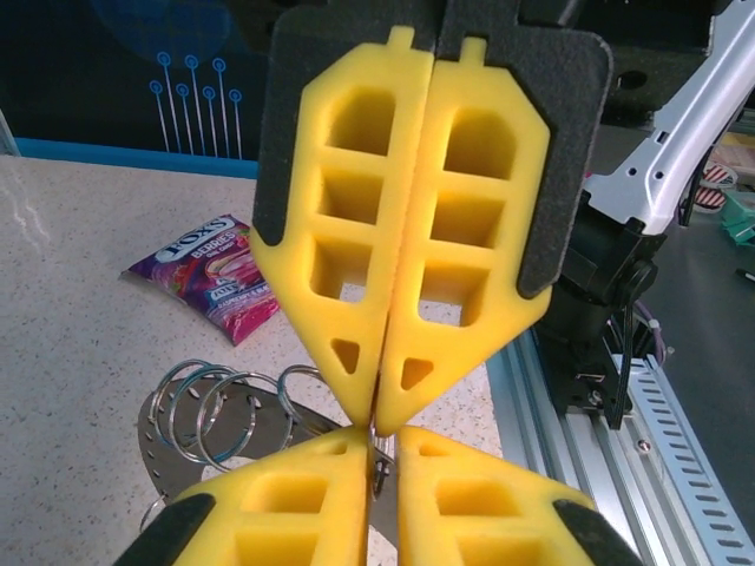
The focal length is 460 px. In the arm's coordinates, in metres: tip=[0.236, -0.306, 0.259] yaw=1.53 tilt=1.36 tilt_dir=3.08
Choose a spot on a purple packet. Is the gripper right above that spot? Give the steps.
Purple packet: pixel (218, 277)
Spot straight below the gripper: (383, 450)
Error right in the picture ≈ -0.144 m
Error up in the picture ≈ 0.293 m
Picture right, in the arm's axes = (cos(yaw), sin(yaw)) = (cos(1.53), sin(1.53)) = (0.041, 0.999)
Picture up, in the arm's axes = (-sin(yaw), cos(yaw)) = (-0.999, 0.041)
Move = error right × picture right + error up × picture up = -0.144 × (0.041, 0.999) + 0.293 × (-0.999, 0.041) = (-0.299, -0.132) m
Target = tip + move = (0.236, -0.306) + (-0.299, -0.132) = (-0.063, -0.438) m
Length of the move = √((-0.299)² + (-0.132)²) = 0.327 m
Lined up (within 0.02 m)? 0.327 ≥ 0.02, so no
